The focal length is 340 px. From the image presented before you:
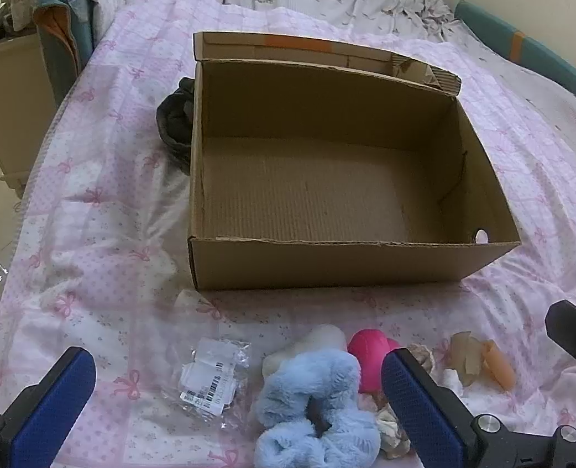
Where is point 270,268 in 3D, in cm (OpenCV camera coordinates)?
(-1.3, 2.4, 23.9)

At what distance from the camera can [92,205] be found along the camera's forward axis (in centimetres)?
30.4

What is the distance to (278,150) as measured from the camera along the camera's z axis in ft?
1.22

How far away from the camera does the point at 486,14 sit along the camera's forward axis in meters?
1.12

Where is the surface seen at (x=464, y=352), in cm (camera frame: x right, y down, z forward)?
(15.8, 10.0, 25.7)

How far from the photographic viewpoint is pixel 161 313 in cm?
24.6

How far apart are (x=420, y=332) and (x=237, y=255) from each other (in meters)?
0.17

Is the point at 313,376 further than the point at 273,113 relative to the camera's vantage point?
No

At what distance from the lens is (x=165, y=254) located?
0.29m

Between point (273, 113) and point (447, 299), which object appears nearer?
point (447, 299)

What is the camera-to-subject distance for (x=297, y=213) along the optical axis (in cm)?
33.5

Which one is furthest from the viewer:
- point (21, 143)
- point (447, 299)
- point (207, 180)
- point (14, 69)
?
point (21, 143)

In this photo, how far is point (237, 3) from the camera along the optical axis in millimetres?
842

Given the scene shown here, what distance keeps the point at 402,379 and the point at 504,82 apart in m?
1.17

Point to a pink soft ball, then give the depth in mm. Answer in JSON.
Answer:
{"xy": [370, 360], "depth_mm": 220}

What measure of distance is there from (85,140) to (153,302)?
0.25m

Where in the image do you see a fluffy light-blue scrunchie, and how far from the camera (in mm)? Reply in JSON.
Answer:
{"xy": [312, 421], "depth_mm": 192}

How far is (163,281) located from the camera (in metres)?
0.26

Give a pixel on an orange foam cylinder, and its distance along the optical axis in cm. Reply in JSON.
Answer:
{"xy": [499, 366], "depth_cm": 24.9}

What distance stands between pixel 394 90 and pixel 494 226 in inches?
6.69
